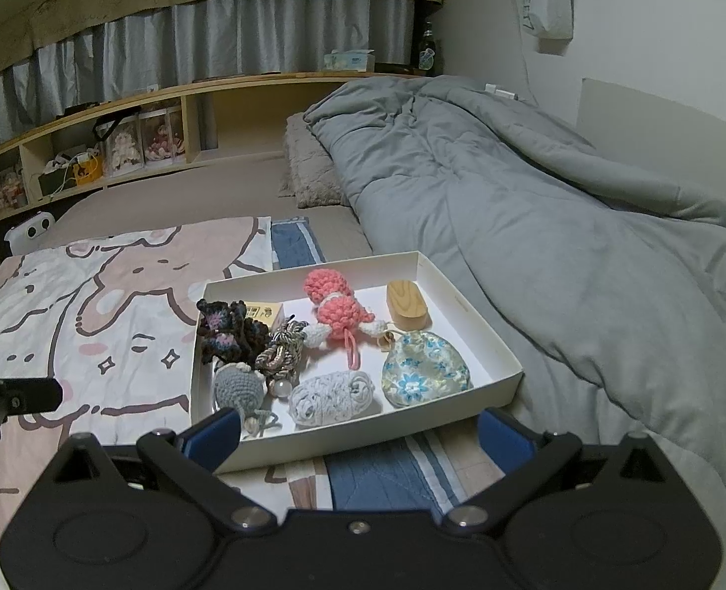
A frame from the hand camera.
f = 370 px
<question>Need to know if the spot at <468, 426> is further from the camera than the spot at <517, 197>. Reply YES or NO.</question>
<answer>NO.</answer>
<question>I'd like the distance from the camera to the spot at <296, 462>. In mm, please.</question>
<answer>Approx. 298 millimetres.</answer>
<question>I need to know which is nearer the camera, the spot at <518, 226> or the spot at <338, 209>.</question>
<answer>The spot at <518, 226>.</answer>
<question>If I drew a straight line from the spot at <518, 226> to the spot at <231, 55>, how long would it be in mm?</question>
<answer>Approx. 1374 millimetres.</answer>
